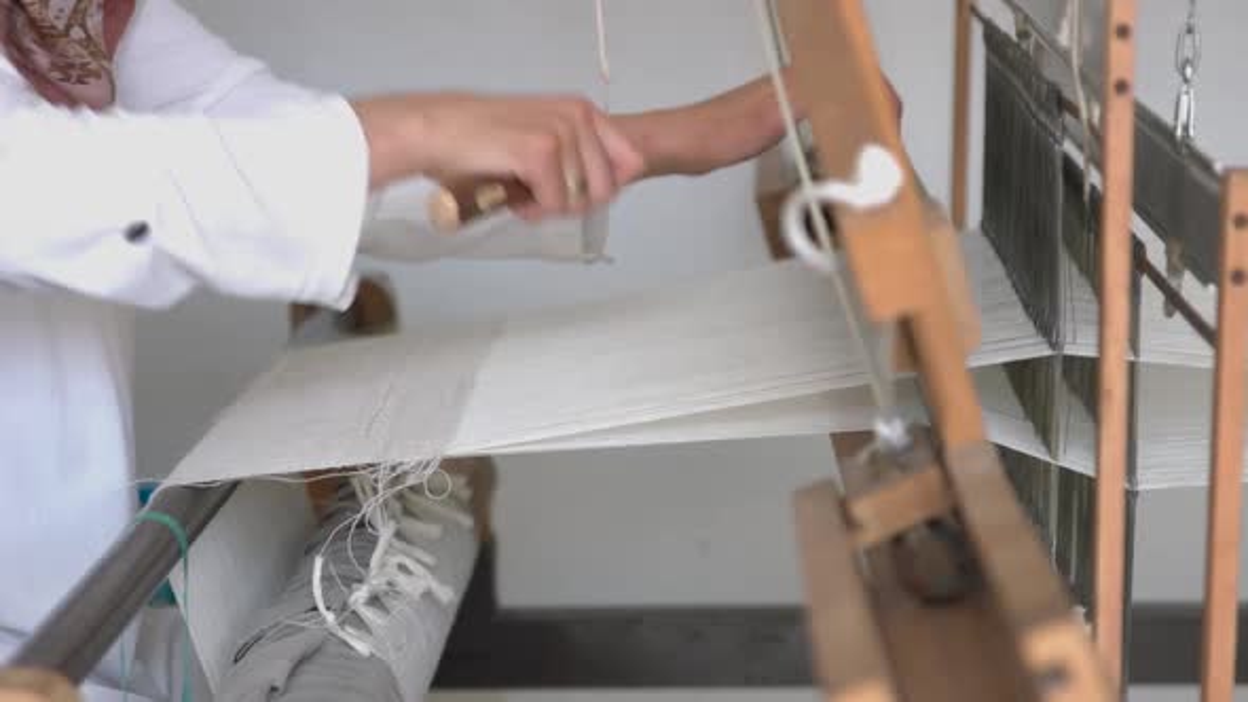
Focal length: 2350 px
* **the wooden handle camera depth:** 4.7 feet
